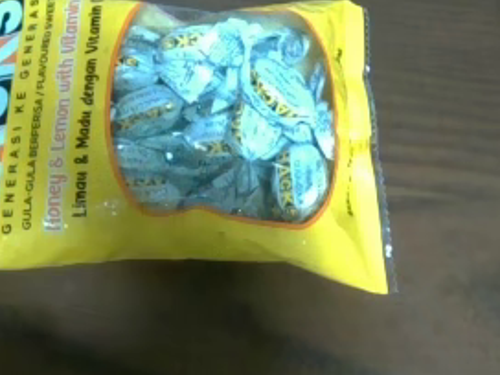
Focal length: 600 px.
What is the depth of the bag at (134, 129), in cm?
20.2
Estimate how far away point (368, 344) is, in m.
0.205
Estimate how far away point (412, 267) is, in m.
0.216
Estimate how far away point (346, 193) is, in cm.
19.8
